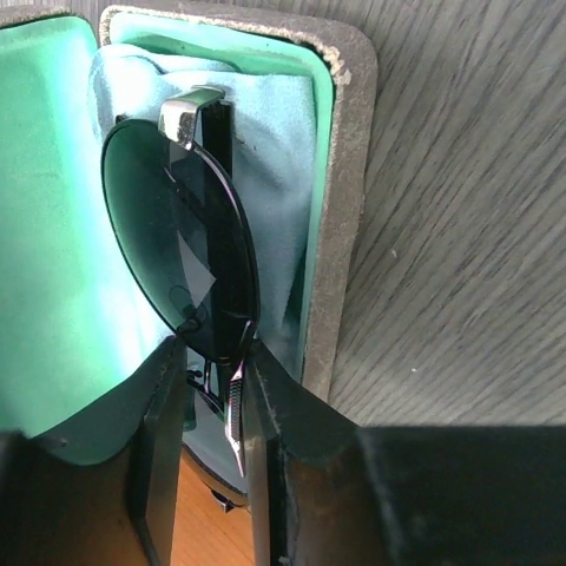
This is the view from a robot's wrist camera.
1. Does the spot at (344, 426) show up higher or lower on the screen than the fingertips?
In the image, the spot at (344, 426) appears lower than the fingertips.
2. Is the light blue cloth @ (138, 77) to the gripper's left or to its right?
Pretty sure it's left.
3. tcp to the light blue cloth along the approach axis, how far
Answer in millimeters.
Roughly 30 millimetres ahead of the tips.
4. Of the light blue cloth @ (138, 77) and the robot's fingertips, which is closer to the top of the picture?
The light blue cloth @ (138, 77) is nearer the top of the picture than the robot's fingertips.
